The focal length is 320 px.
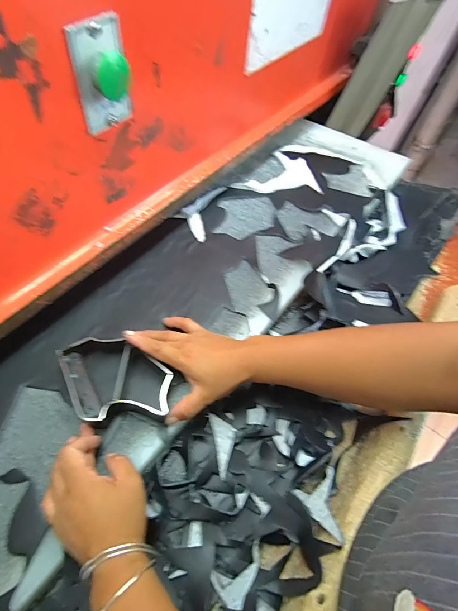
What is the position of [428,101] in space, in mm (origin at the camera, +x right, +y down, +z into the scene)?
(926, -950, 1782)

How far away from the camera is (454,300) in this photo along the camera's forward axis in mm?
522

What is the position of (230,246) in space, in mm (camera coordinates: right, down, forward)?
(-4, -95, 567)

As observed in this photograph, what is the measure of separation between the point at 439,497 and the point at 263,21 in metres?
0.623

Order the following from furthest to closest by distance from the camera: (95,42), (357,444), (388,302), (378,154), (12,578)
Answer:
(378,154)
(388,302)
(357,444)
(95,42)
(12,578)

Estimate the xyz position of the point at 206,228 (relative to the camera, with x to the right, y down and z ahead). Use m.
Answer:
(-0.048, -0.131, 0.587)

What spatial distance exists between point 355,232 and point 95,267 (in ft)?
1.468

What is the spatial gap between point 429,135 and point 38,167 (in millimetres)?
2025

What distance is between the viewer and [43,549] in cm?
27.6

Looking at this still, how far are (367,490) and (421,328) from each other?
0.181 metres

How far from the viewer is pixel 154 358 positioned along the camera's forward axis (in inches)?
15.07

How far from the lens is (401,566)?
17.6 cm

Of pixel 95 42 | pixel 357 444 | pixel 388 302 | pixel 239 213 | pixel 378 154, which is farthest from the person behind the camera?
pixel 378 154

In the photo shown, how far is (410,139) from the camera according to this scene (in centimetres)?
188.7

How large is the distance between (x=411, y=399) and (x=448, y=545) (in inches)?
7.70

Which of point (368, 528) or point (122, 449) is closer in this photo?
point (368, 528)

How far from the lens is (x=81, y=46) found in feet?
1.015

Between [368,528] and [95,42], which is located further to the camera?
[95,42]

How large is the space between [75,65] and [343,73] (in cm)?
75.2

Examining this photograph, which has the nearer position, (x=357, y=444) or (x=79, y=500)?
(x=79, y=500)

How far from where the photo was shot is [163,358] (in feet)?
1.232

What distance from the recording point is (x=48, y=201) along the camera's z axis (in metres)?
0.357

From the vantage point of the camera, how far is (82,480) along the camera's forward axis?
10.67 inches
